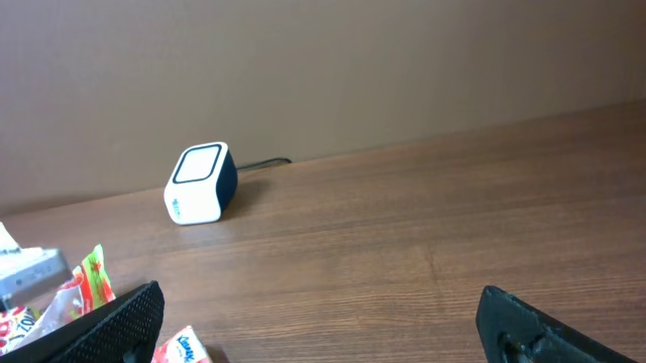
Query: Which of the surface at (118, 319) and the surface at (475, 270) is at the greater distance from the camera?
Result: The surface at (475, 270)
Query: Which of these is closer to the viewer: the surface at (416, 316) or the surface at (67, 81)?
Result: The surface at (416, 316)
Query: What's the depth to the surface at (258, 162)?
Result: 64.2 cm
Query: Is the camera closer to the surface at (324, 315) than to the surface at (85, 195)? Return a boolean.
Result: True
